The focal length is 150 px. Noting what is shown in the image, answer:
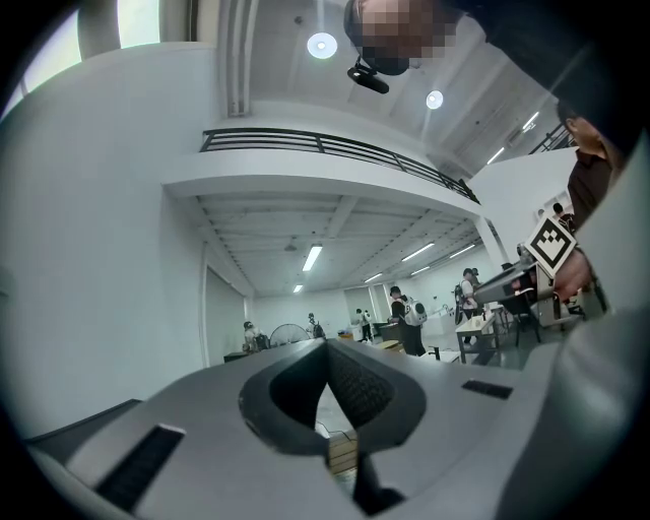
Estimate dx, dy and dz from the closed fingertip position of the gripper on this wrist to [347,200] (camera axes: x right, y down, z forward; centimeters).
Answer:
(32.2, -87.0, 185.7)

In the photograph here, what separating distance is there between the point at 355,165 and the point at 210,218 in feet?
7.153

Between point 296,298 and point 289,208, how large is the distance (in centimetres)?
458.7

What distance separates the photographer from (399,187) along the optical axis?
179.6cm

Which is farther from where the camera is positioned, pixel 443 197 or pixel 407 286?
pixel 407 286

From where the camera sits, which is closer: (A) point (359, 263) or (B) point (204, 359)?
(B) point (204, 359)

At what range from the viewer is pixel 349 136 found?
9.005 ft

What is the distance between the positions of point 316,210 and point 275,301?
4573mm

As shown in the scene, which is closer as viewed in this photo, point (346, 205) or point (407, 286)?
point (346, 205)

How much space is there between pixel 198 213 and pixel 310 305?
5.253m

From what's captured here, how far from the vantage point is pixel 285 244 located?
3.063 metres

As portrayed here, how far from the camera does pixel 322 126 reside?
262.8 centimetres

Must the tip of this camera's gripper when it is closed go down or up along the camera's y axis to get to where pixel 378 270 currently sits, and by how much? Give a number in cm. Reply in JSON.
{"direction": "down", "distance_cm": 34.3}

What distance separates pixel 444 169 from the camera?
13.799 ft

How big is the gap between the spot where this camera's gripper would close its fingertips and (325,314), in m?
6.433

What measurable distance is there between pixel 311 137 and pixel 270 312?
5.617m

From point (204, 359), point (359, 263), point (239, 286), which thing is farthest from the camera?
point (359, 263)

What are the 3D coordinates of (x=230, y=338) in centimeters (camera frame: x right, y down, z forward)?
(-223.1, 186.5, 308.8)

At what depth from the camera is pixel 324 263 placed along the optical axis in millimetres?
4492

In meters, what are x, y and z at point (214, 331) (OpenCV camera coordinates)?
(-2.023, 1.321, 2.346)

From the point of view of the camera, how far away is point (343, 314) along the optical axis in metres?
6.372

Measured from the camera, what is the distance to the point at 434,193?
209.0cm

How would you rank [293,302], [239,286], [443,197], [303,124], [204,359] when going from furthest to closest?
[293,302] > [239,286] > [303,124] > [443,197] > [204,359]

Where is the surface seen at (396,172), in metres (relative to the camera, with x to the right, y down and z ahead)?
(1.068, -1.299, 1.921)

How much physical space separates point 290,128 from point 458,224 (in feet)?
15.997

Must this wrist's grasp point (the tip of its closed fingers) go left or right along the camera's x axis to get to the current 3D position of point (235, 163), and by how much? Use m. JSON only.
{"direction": "left", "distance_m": 0.886}

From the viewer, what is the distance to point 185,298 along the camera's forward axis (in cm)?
140.8
